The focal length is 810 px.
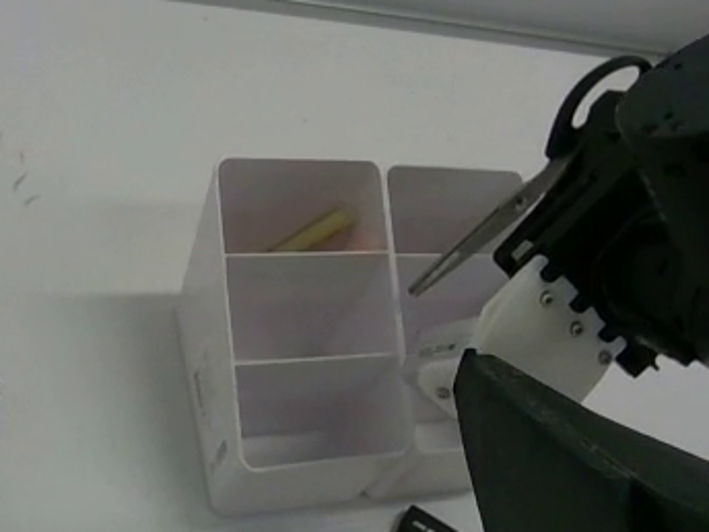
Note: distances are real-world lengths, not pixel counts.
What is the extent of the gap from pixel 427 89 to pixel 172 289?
1.105 feet

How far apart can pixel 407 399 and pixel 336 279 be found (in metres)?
0.073

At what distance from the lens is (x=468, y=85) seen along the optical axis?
0.762m

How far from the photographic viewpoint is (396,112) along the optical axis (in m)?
0.700

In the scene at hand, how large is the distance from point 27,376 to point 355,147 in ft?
1.067

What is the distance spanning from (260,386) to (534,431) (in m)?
0.315

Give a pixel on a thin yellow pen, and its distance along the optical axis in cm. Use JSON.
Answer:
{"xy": [310, 229], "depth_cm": 47.3}

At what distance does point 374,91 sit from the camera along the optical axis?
706mm

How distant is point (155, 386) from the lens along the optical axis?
0.466 meters

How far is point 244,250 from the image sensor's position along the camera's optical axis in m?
0.472

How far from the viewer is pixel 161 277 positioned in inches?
20.21

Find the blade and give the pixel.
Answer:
(483, 234)

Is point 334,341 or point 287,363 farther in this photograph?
point 334,341

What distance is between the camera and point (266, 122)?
2.082 feet

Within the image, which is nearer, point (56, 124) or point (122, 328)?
point (122, 328)

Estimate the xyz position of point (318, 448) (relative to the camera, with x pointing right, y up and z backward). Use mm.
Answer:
(-22, -108, -479)

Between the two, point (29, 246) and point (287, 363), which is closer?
point (287, 363)

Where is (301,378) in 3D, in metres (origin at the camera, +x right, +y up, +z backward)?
(-0.028, -0.058, -0.421)

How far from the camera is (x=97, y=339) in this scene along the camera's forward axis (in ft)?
1.542
